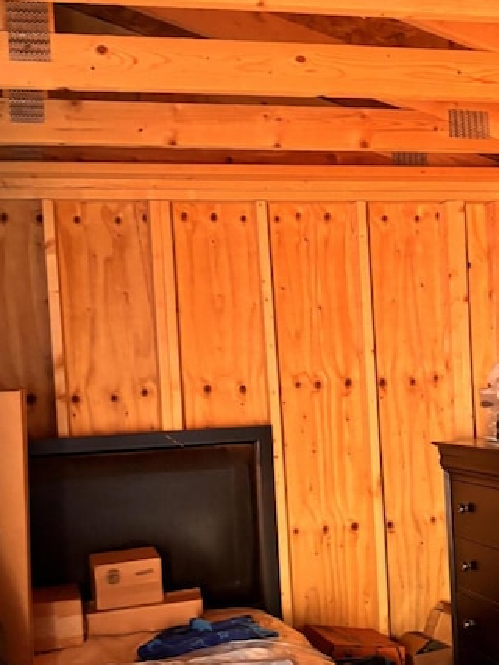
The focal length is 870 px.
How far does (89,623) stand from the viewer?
284cm

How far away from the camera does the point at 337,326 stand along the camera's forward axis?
3523 mm

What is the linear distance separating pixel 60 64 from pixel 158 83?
25cm

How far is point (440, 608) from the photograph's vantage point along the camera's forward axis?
3496 millimetres

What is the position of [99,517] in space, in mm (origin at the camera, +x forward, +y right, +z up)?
(3199, -553, -685)

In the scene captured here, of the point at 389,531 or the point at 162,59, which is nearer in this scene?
the point at 162,59

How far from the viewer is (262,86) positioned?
2.48m

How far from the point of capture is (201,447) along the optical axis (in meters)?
3.32

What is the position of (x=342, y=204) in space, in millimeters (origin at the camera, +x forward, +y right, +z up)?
(3564, 376, 508)

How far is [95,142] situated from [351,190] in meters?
1.09

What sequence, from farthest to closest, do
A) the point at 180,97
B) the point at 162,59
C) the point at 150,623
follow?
the point at 180,97 > the point at 150,623 > the point at 162,59

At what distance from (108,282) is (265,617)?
4.49 ft

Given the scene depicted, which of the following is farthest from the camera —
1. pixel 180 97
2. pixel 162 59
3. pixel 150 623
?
pixel 180 97

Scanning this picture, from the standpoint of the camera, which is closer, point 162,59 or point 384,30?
point 162,59

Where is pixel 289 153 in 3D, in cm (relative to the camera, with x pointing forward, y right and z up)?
(358, 16, 71)

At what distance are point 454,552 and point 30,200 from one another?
6.61ft

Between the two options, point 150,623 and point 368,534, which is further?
point 368,534

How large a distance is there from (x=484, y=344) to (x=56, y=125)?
1.88 metres

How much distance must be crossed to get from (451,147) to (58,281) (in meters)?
1.49

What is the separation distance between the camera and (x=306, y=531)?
3.41m

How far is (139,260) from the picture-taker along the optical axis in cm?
338

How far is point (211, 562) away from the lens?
10.8 ft

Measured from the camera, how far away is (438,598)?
352 cm
